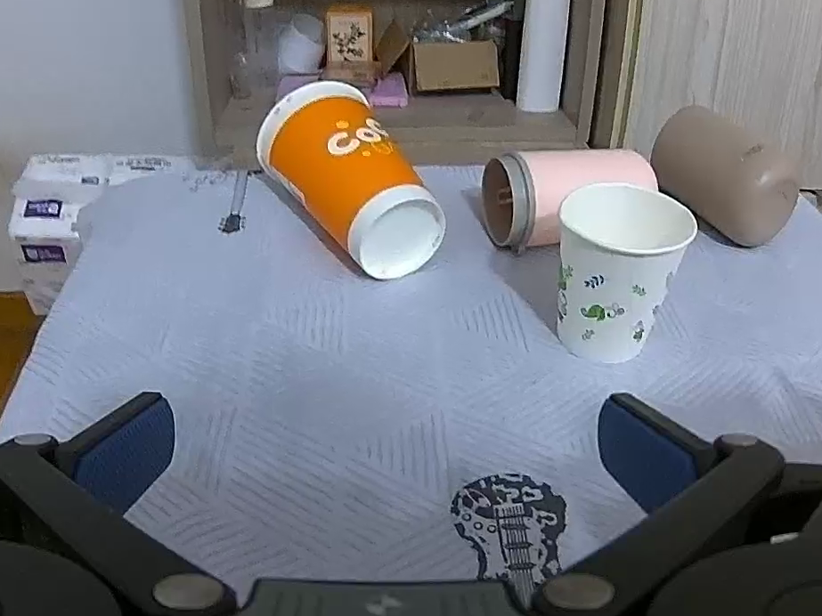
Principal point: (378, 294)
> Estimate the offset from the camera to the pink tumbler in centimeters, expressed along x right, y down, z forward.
[8.9, -3.8, 40.7]
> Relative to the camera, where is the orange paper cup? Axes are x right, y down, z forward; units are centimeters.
[-3.5, -6.7, 42.4]
